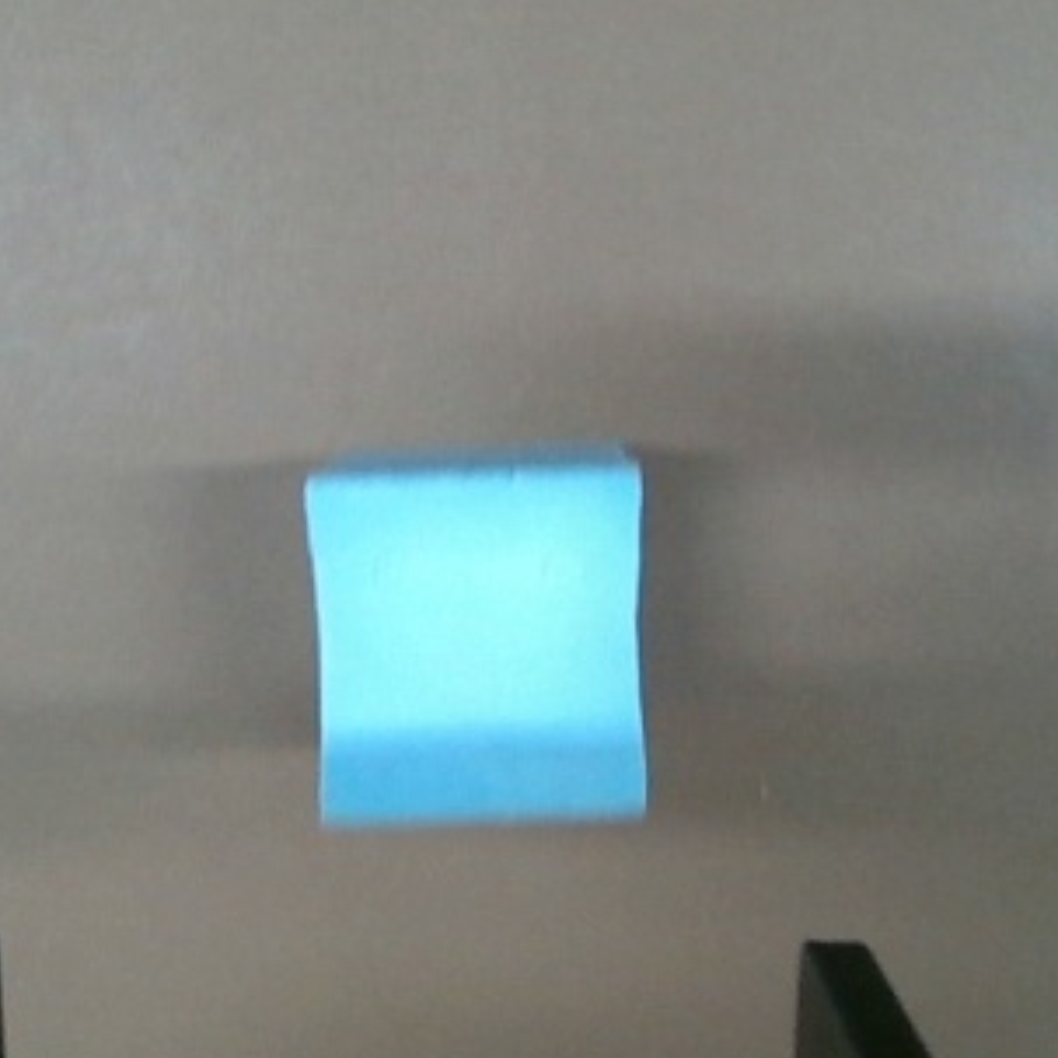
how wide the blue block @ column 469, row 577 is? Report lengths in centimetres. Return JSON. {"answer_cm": 5.4}
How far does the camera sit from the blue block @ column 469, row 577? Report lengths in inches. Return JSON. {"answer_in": 9.0}
